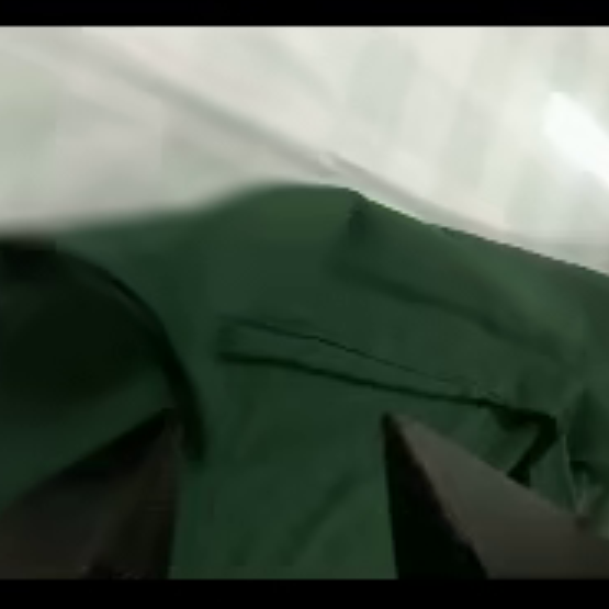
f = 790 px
What depth does the camera see the spot at x=139, y=149 at?
approx. 25.4 centimeters
Along the viewing direction, how far away is the spot at x=235, y=179?
approx. 28.5 centimeters
what's the real distance the spot at x=531, y=192 to the spot at x=41, y=284
approx. 30.3 centimeters
Where along the depth axis is the spot at x=130, y=202, counting from the camera?
approx. 25.4 centimeters
What's the depth to the spot at x=41, y=284?
approx. 22.7 centimeters
